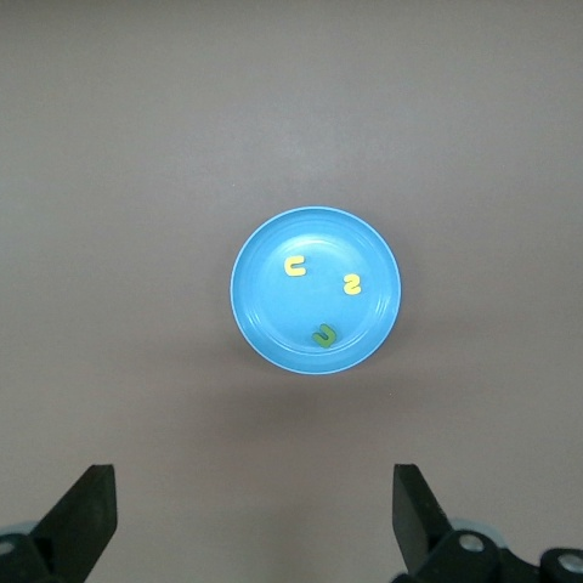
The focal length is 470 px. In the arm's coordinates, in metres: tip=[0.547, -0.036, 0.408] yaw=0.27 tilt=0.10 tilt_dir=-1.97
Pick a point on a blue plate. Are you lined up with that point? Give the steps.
Blue plate: pixel (315, 279)
Where the gripper would land: (298, 292)
Offset right in the image: about 0.020 m
Offset up in the image: about 0.014 m
Image right, in the arm's axes = (cos(yaw), sin(yaw)) = (cos(0.27), sin(0.27)) = (0.964, 0.267)
Image up, in the arm's axes = (-sin(yaw), cos(yaw)) = (-0.267, 0.964)
Move = offset right * image right + offset up * image up = 0.020 * (0.964, 0.267) + 0.014 * (-0.267, 0.964) = (0.016, 0.019) m
Goal = tip + move = (0.547, -0.036) + (0.016, 0.019) = (0.563, -0.017) m
Distance to move = sqrt(0.016^2 + 0.019^2) = 0.025 m
Lined up (within 0.02 m)? 0.025 >= 0.02, so no
